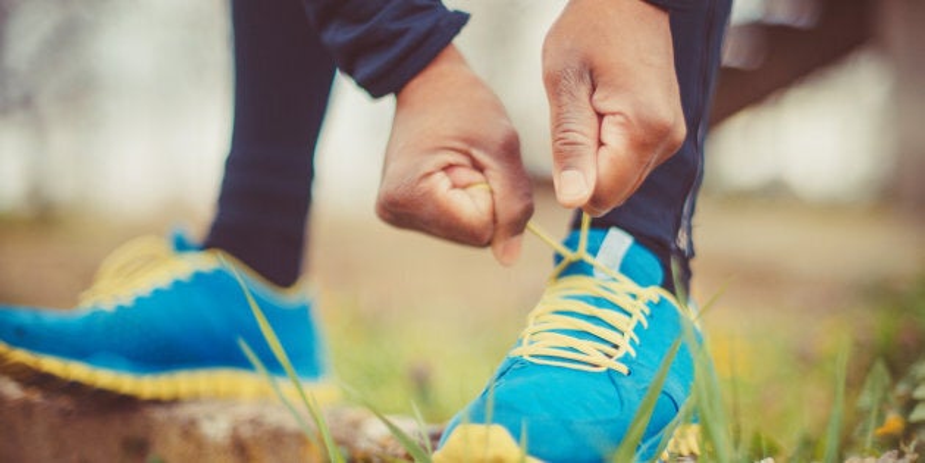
How long would a straight line from the shoe tongue seen at (615,256) to the point at (276,228) be?
(a) 20 cm (b) 40 cm
Answer: b
please estimate depth for the shoe tongue seen at (615,256)
(a) 24 cm (b) 37 cm (c) 83 cm (d) 55 cm
Answer: c
Work out how far the point at (276,228) is from the camera's viewpoint.
(a) 112 cm (b) 195 cm
Answer: a
what depth is the point at (138,372) at
(a) 99 cm (b) 67 cm (c) 147 cm
Answer: a
Can you estimate how far the point at (466,141) is from the point at (138,372)?
(a) 41 cm (b) 64 cm (c) 100 cm (d) 155 cm
Answer: a
Looking at this photo, what's the depth of the point at (466,141)?
(a) 74 cm (b) 118 cm
Answer: a
